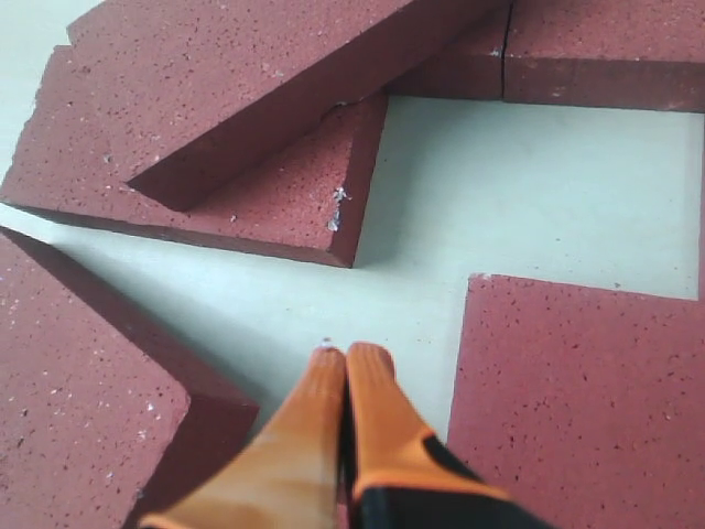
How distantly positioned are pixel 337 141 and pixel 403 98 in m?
0.078

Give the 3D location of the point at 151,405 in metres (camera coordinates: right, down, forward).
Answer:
(-0.089, 0.073, 0.243)

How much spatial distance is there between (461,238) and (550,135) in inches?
3.28

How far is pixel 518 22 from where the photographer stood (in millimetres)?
302

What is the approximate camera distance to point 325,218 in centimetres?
29.9

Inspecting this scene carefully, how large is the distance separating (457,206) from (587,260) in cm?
7.9

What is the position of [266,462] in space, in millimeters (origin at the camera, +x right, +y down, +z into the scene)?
(-11, 29, 73)

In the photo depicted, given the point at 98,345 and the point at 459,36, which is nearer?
the point at 98,345

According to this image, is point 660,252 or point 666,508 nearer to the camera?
point 666,508

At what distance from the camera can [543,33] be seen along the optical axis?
11.65 inches

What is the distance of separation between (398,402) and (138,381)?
0.196 m

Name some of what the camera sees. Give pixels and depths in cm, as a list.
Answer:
- flat brick (277, 211): 30.8 cm

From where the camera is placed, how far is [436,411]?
0.304 m

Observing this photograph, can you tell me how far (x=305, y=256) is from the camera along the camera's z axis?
325 mm

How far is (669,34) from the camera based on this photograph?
0.278 metres

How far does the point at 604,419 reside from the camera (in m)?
0.239

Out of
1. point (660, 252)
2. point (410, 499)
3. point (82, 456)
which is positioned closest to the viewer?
point (410, 499)

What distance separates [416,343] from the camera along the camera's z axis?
31.7 cm
